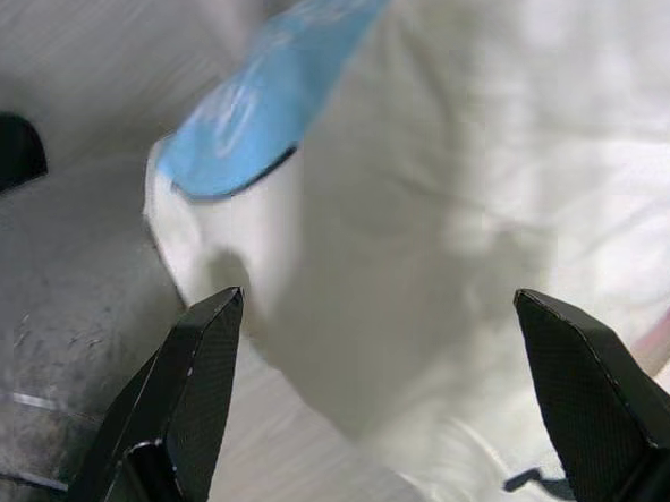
[request] Calculate the distance from pixel x=221, y=366 to pixel x=600, y=382. Use cm.
[reply] about 7.2 cm
[request] what depth is pixel x=600, y=382 at
Use cm.
[reply] about 7.9 cm
[request] I want to know how far pixel x=585, y=461 is from the camera. Use cm.
[reply] about 8.3 cm
[request] i need the depth for pixel x=194, y=449
Use cm.
[reply] about 7.9 cm
[request] How far away does pixel x=187, y=355 sit from the point where this was shot in cm?
[reply] about 8.0 cm
[request] Who's closer to the camera, pixel x=221, y=366 or pixel x=167, y=491?
[reply] pixel x=167, y=491
[request] Range to pixel x=221, y=232 in cm?
[reply] about 15.1 cm
